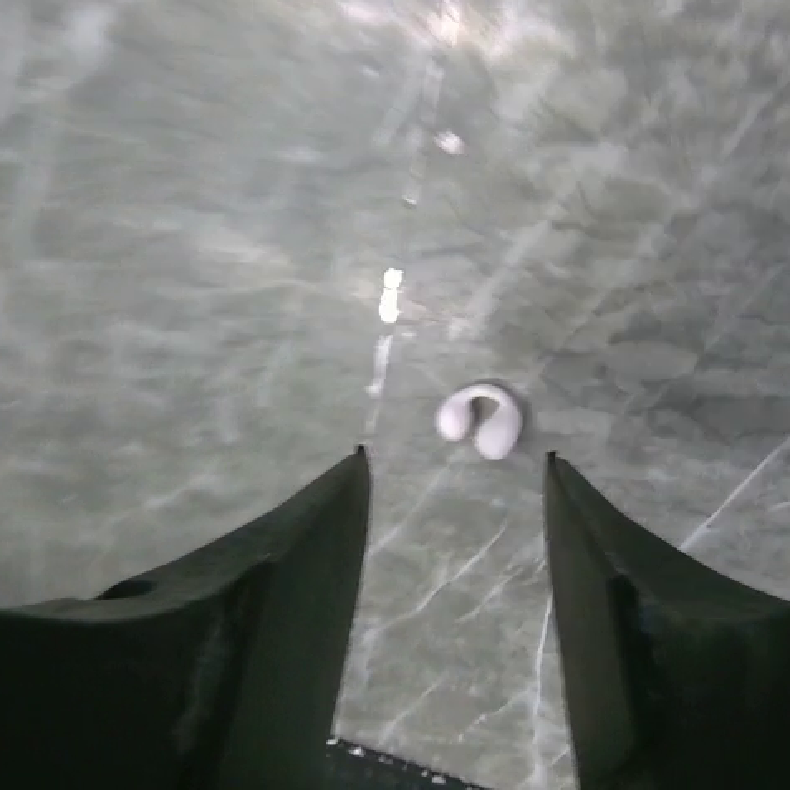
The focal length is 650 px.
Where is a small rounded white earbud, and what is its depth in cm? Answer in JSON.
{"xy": [496, 438], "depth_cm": 22.4}
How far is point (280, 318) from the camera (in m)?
0.225
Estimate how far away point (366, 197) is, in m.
0.205
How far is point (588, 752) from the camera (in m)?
0.088
